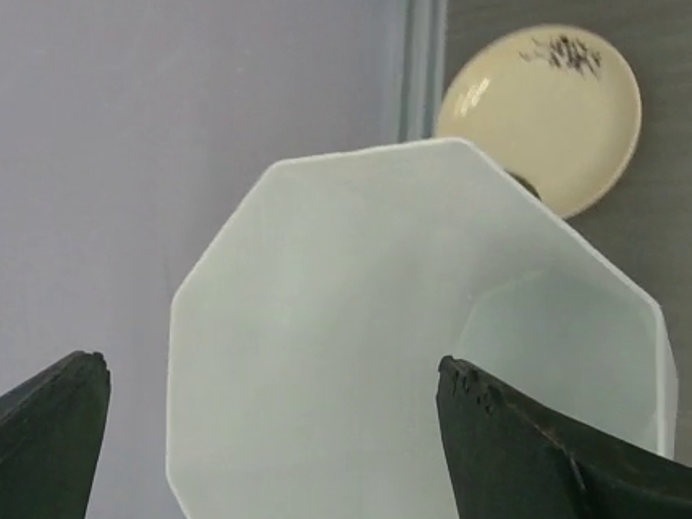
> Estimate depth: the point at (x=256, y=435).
Maybe 33.8 cm.
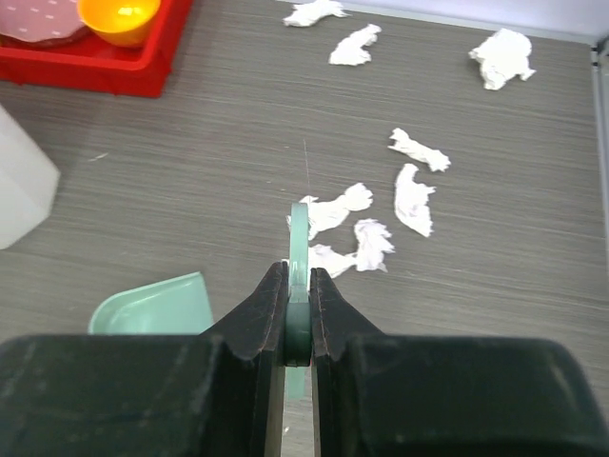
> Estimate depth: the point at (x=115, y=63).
Maybe 45.9 cm.
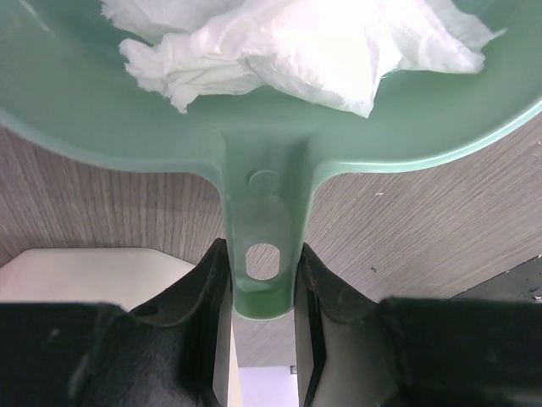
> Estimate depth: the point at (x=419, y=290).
Maybe 29.6 cm.
